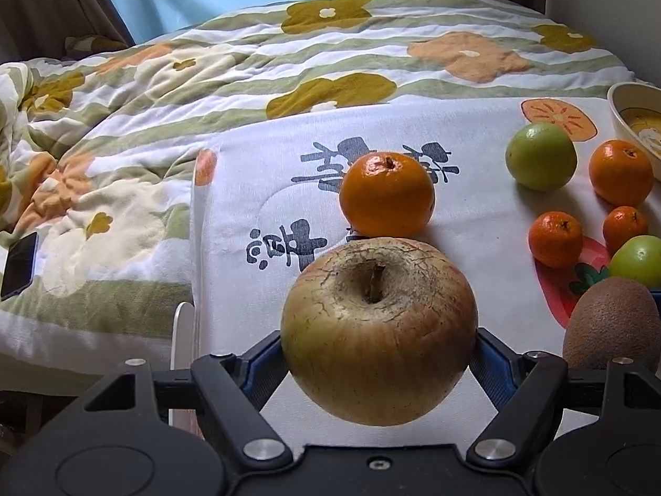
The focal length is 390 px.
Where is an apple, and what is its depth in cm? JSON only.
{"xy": [379, 320], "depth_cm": 11.3}
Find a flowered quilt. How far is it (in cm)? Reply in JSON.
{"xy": [84, 152], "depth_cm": 65.4}
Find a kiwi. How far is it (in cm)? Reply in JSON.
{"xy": [615, 320], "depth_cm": 14.3}
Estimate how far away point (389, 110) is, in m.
0.359
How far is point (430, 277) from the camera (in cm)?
12.4
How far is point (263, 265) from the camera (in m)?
0.245
